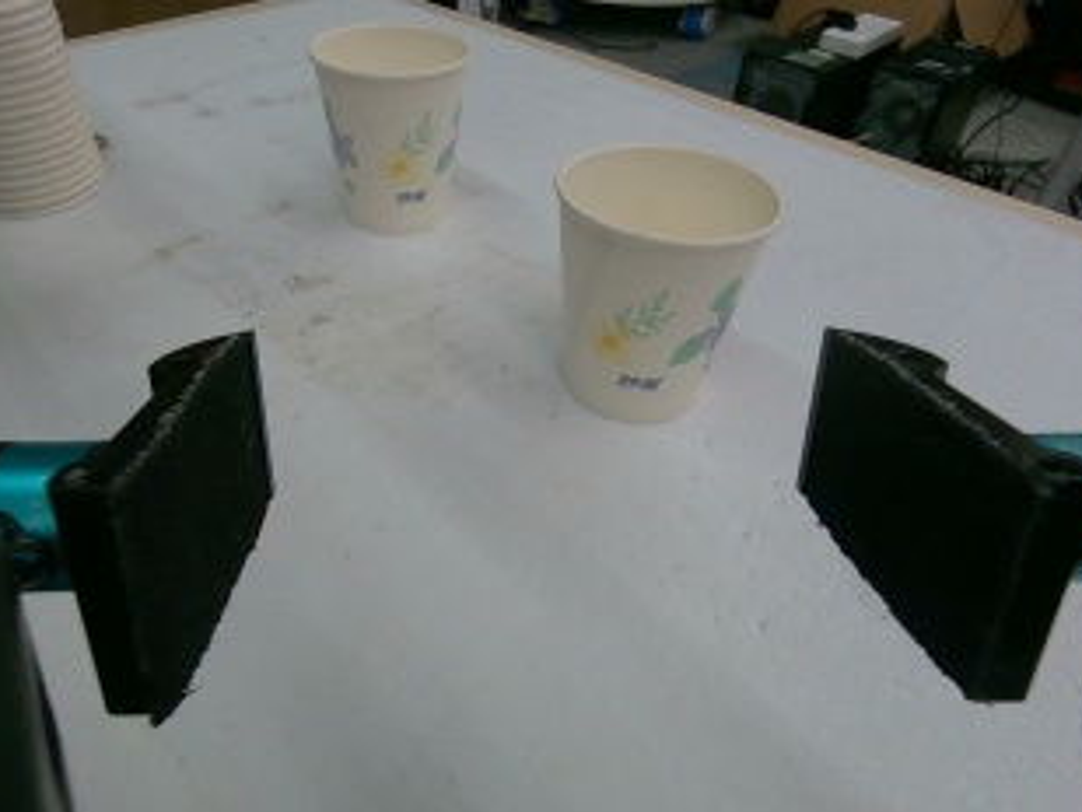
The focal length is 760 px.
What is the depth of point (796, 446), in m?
0.276
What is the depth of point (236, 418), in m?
0.099
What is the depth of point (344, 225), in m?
0.383
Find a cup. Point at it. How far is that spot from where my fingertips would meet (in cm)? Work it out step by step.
Where the fingertips would meet: pixel (536, 463), depth ≈ 11.2 cm
Cup: pixel (670, 211), depth ≈ 27.5 cm
Ahead = object depth − fingertip depth = 27.5 − 11.2 = 16.3 cm
Right of the fingertips ≈ 6.1 cm
Down from the fingertips ≈ -8.1 cm
Distance = √(ahead² + right² + down²) = √(16.3² + 6.1² + (-8.1)²) = 19.2 cm
